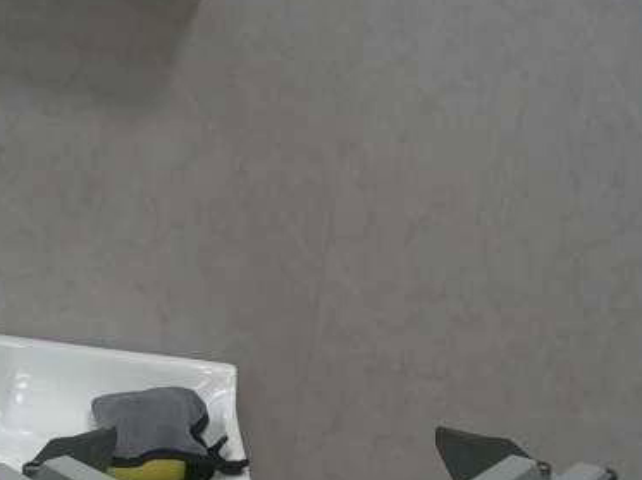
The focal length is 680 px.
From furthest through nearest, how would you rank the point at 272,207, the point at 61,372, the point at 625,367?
the point at 625,367, the point at 272,207, the point at 61,372

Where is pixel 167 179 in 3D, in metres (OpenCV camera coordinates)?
(-0.154, -0.060, 0.662)

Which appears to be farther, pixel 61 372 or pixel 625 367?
pixel 625 367

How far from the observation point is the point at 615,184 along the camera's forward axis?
2.500 feet

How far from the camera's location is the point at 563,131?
0.744 meters

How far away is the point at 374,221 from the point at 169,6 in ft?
0.969

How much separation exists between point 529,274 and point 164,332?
1.302 ft

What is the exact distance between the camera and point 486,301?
2.446ft

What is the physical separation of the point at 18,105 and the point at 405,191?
39.6 centimetres

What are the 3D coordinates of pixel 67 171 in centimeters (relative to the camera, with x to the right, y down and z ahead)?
(-24.9, -6.8, 63.9)

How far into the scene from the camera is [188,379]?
2.131 feet

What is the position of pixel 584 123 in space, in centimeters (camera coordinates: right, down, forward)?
(27.4, -12.2, 74.8)

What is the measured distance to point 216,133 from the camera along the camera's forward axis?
2.193 feet

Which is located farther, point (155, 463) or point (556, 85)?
point (556, 85)

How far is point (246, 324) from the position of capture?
69.5 centimetres

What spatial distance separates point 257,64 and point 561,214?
0.362 m

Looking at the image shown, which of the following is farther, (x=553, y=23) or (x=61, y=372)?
(x=553, y=23)

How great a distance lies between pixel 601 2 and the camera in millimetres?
740

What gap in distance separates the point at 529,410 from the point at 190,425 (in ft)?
1.321

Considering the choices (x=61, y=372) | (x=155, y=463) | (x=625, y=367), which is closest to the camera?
(x=155, y=463)

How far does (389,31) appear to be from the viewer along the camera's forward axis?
69.7cm

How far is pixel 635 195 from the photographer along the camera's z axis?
768 millimetres

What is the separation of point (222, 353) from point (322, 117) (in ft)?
0.865
